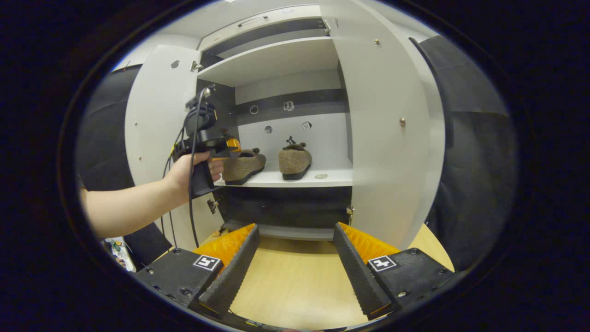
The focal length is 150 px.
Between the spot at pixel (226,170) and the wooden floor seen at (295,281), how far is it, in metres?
0.416 metres
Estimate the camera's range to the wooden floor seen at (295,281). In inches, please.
12.0 inches
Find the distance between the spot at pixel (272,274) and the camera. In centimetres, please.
33.6 centimetres
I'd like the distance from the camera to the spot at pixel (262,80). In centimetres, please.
56.5 centimetres
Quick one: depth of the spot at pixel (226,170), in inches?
15.0 inches
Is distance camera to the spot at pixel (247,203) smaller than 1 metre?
Yes
